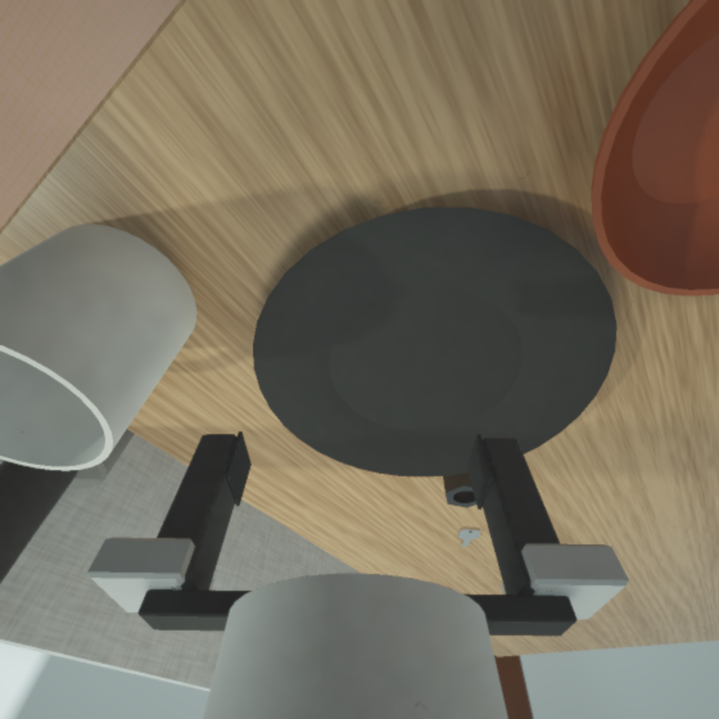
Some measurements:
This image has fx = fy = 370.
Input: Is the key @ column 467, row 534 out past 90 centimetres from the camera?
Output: no
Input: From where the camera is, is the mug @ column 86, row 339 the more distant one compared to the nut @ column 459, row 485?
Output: no
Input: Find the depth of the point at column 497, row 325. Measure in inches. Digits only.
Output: 8.3
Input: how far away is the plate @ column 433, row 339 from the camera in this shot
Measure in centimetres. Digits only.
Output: 21.9
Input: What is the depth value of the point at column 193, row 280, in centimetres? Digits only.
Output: 20.6
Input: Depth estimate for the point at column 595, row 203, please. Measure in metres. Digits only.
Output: 0.134
